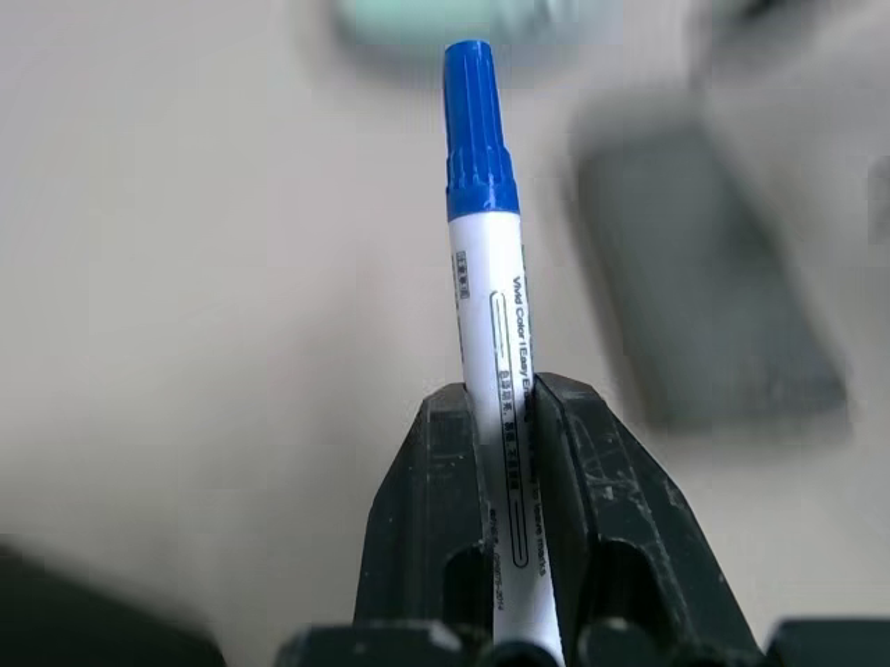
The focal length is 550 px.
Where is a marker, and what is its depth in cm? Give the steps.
Pixel: (483, 200)
Edge pixels: (462, 356), (532, 350)
Size in pixels = √((532 - 462)² + (356 - 350)²) = 70 px
Physical size ≈ 1.2 cm
Distance from the camera = focal length · physical size / size in pixels = 550 · 1.2 / 70 = 9.4 cm
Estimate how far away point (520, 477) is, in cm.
9.3
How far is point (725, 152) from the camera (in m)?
0.240
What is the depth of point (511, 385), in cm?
9.5
